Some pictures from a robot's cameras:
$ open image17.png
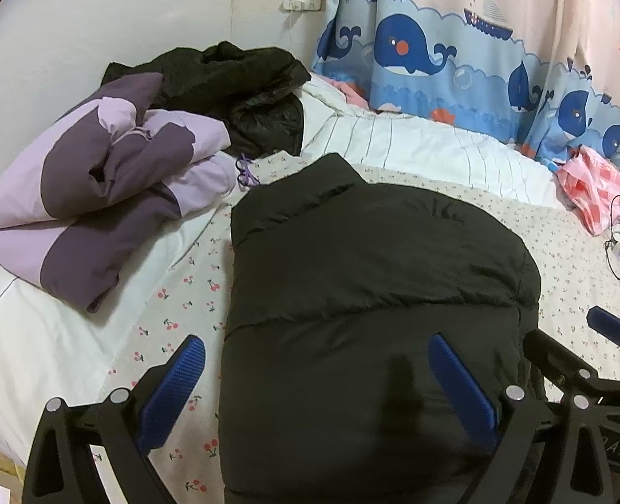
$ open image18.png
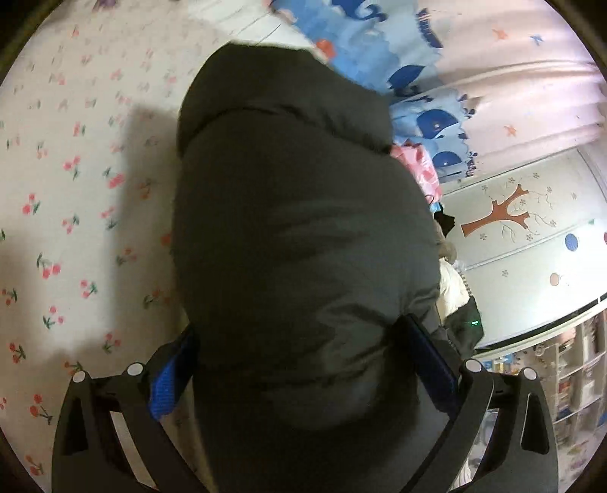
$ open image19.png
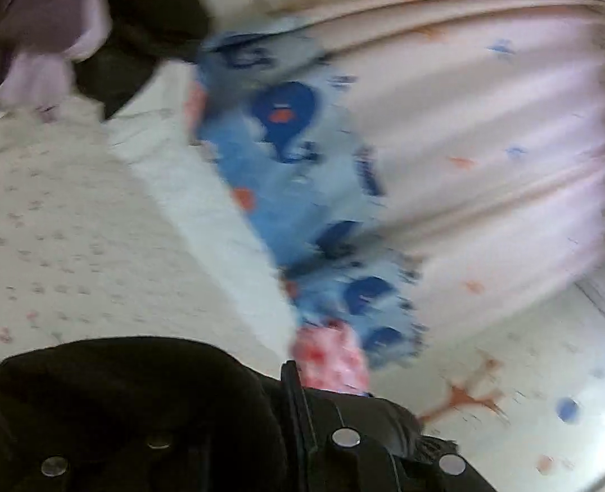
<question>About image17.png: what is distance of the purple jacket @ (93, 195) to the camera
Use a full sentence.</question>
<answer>The purple jacket @ (93, 195) is at a depth of 174 mm.</answer>
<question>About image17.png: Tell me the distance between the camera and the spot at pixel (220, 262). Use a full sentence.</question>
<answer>The camera is separated from the spot at pixel (220, 262) by 367 mm.</answer>
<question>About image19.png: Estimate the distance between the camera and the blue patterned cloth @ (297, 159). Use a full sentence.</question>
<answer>Seen from the camera, the blue patterned cloth @ (297, 159) lies at a depth of 1092 mm.</answer>
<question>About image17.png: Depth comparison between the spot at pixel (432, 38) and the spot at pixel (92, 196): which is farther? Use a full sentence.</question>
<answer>Comparing how far the spot at pixel (432, 38) and the spot at pixel (92, 196) are from the camera, the farther is the spot at pixel (432, 38).</answer>
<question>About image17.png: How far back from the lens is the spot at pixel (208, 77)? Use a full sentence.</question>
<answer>The distance from the camera to the spot at pixel (208, 77) is 453 mm.</answer>
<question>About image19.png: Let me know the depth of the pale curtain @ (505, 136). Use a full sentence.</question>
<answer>The pale curtain @ (505, 136) has a depth from the camera of 1182 mm.</answer>
